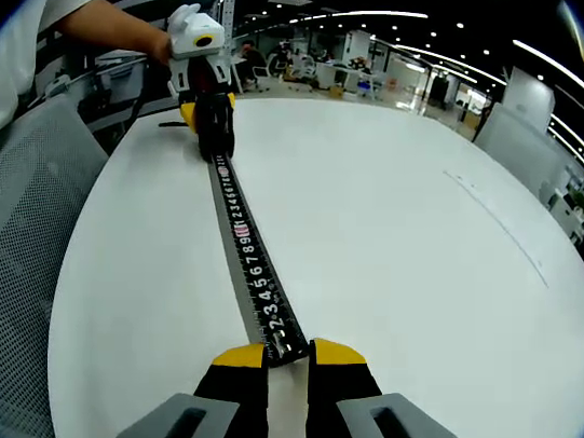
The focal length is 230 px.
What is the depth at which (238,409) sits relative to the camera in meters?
0.047

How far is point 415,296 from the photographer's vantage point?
15.1 centimetres

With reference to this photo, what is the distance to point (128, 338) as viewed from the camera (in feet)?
0.345

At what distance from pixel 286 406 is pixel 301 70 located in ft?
18.804

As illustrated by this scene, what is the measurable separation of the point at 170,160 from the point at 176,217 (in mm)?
145

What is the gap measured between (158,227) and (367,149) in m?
0.342

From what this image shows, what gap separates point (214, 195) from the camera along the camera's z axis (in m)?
0.234

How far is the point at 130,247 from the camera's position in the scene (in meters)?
0.165

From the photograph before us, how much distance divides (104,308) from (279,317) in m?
0.130

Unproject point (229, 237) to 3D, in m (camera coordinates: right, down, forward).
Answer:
(-0.053, 0.016, 0.187)

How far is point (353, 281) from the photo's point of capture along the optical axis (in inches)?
6.32

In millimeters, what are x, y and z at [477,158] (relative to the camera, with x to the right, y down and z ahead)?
(532, -180, 480)

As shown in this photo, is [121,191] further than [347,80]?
No

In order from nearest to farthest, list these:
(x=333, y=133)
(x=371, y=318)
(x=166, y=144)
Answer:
1. (x=371, y=318)
2. (x=166, y=144)
3. (x=333, y=133)

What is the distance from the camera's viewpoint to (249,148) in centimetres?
33.7

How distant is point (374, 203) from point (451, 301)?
13.6 centimetres

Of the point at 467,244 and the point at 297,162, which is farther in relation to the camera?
the point at 297,162

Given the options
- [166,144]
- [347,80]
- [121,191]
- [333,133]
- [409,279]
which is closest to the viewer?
[409,279]

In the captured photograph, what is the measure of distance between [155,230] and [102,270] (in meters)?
0.065

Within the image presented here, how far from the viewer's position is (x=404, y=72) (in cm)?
448.5

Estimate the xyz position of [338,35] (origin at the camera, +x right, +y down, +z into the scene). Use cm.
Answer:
(119.7, -475.2, 439.0)

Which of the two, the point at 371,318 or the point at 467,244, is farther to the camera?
the point at 467,244

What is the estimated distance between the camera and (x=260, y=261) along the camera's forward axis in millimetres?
166
